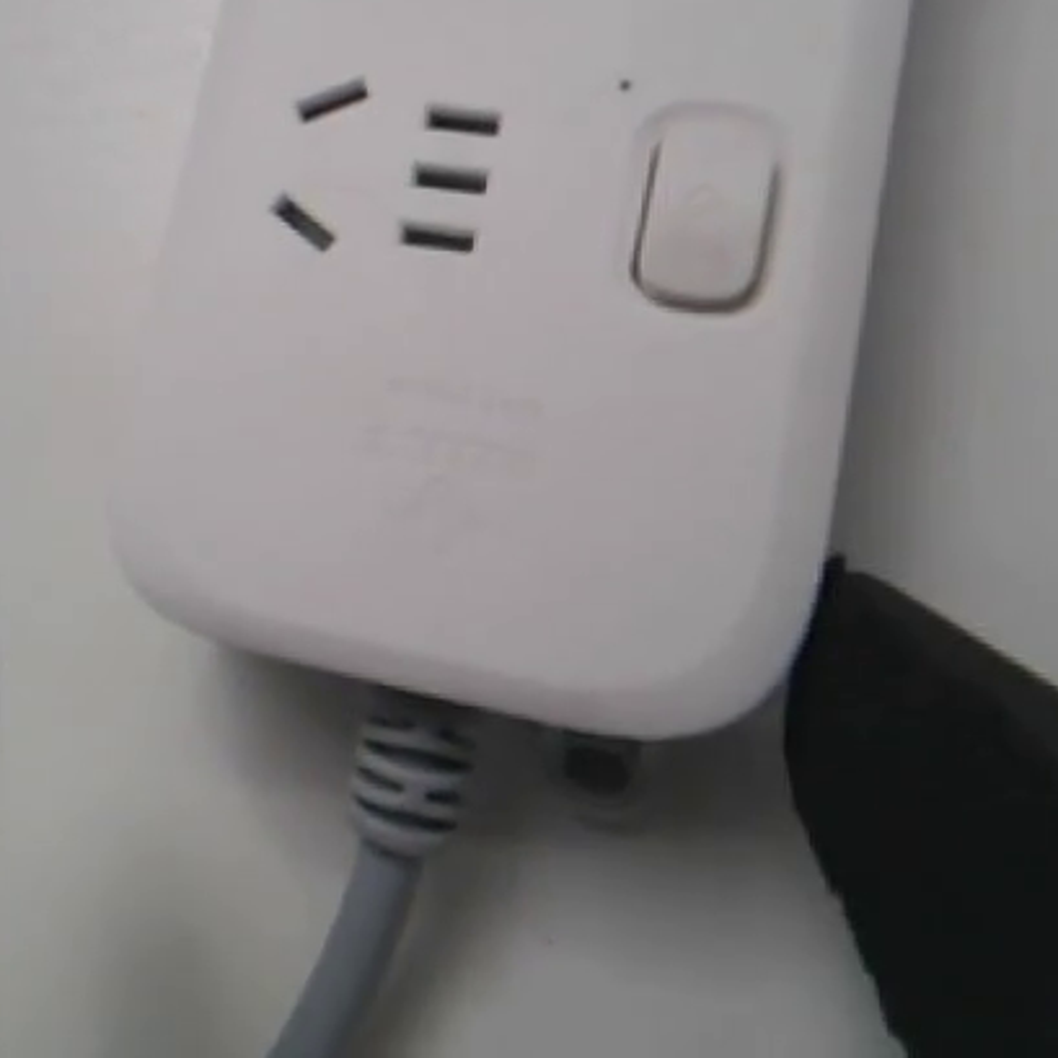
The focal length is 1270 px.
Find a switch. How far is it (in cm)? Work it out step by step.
Position in the image: (707, 215)
Edges: (692, 306), (725, 110)
Apparent size = √((725 - 692)² + (306 - 110)²) = 199 px
Physical size ≈ 1.8 cm
Distance = focal length × physical size / apparent size = 1270 × 1.8 / 199 = 11.5 cm
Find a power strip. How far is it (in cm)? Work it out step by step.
Position in the image: (490, 410)
Edges: (182, 183), (864, 290)
Apparent size = √((864 - 182)² + (290 - 183)²) = 690 px
Physical size ≈ 6.3 cm
Distance = focal length × physical size / apparent size = 1270 × 6.3 / 690 = 11.6 cm
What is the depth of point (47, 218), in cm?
17.2
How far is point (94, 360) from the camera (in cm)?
16.6
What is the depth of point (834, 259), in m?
0.110
